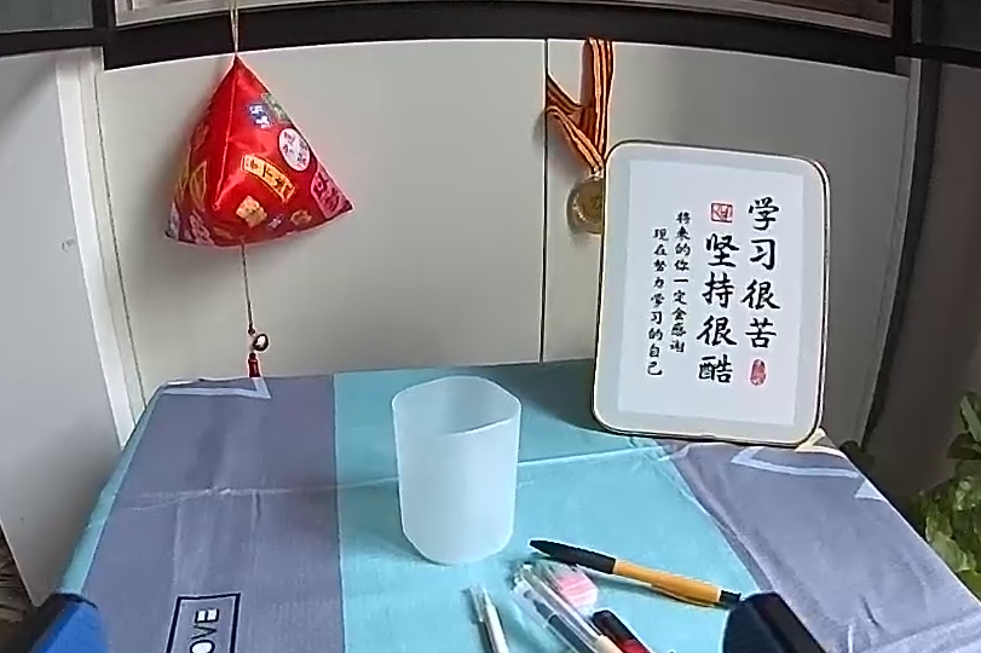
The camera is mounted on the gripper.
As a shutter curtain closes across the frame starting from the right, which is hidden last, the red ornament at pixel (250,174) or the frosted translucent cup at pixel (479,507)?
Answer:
the red ornament
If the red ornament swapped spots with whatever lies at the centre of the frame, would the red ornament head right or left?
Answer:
right
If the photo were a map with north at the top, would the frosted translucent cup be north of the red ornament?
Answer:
no
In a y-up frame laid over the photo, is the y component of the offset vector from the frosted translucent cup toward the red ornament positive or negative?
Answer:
positive
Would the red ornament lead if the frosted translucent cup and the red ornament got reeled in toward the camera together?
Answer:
no
